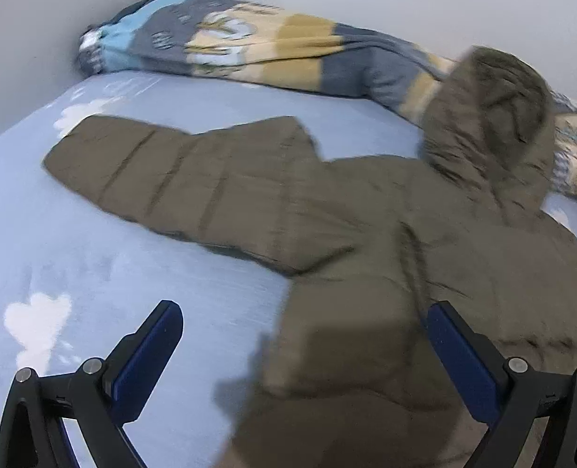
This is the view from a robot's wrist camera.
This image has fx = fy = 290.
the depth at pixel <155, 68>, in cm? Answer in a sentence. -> Pixel <155, 68> sits 53 centimeters from the camera.
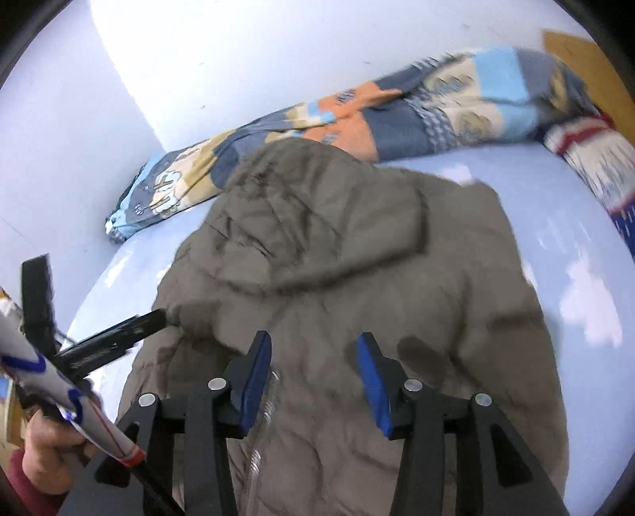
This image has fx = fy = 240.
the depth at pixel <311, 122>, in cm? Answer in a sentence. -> Pixel <311, 122> sits 51 centimeters from the camera.
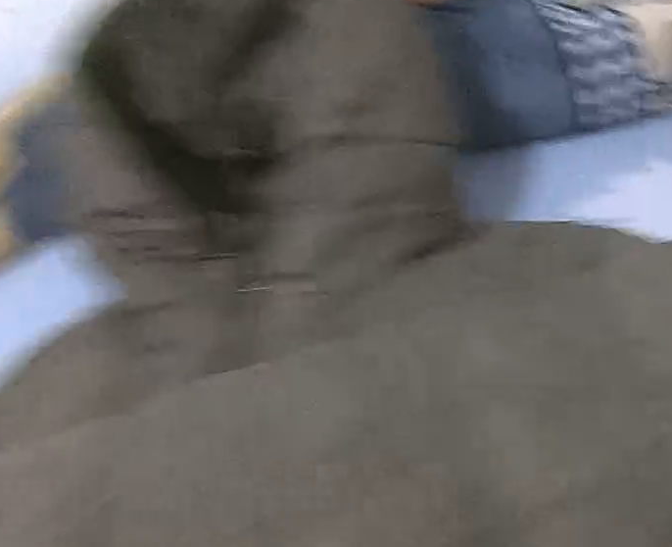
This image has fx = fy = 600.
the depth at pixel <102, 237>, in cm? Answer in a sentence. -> Pixel <102, 237> sits 39 centimeters from the camera.
